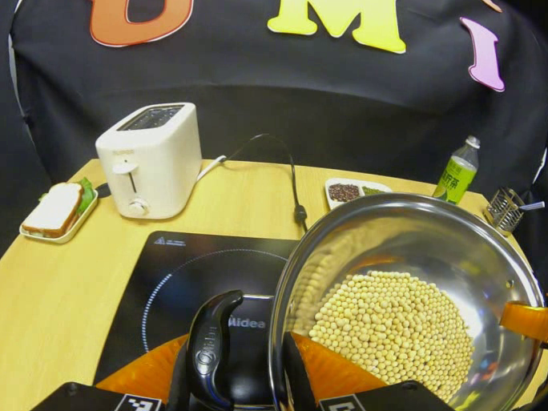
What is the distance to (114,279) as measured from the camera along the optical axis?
0.29 meters

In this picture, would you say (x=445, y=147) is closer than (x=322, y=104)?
No

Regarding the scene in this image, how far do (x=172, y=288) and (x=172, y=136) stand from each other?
0.791ft

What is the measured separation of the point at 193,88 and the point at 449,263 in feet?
2.02

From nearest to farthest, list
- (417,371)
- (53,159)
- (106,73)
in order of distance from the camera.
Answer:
(417,371) → (106,73) → (53,159)

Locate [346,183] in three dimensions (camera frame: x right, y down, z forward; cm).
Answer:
(15.7, -5.7, 53.9)

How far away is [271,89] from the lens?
1.811 ft

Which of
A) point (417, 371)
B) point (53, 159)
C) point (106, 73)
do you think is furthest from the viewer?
point (53, 159)

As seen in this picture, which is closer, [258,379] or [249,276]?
[258,379]

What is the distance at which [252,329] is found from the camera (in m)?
0.22

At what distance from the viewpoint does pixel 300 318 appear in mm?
168

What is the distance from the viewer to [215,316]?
12.1cm

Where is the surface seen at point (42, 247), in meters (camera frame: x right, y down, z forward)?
(-0.400, 0.073, 0.305)

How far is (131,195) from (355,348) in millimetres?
375

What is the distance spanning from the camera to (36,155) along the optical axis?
1.649 ft

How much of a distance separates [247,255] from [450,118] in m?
0.75

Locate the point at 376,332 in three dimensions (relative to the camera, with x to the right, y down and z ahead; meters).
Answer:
(0.087, 0.113, 0.172)

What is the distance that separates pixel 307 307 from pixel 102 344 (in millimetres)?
250

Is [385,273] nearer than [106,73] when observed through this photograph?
Yes

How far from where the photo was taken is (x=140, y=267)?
271mm

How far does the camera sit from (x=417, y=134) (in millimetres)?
642

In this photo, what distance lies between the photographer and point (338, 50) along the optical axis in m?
0.49

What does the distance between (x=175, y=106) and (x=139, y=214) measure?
0.25 meters
